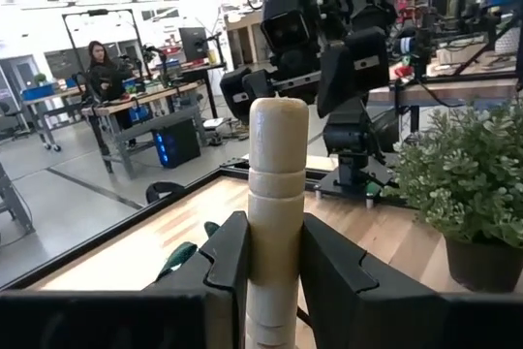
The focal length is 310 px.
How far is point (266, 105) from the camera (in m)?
0.091
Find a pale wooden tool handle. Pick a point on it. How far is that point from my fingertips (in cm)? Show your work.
Where the fingertips would meet: at (272, 232), depth: about 11.0 cm
Pale wooden tool handle: at (278, 114), depth: about 9.0 cm
Ahead = object depth - fingertip depth = 9.0 - 11.0 = -2.0 cm
Right of the fingertips: about 0.0 cm
Down from the fingertips: about -3.7 cm
Straight-line distance = sqrt(ahead^2 + right^2 + down^2) = sqrt((-2.0)^2 + 0.0^2 + (-3.7)^2) = 4.2 cm
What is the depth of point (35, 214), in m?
3.203
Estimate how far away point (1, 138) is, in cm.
483.8
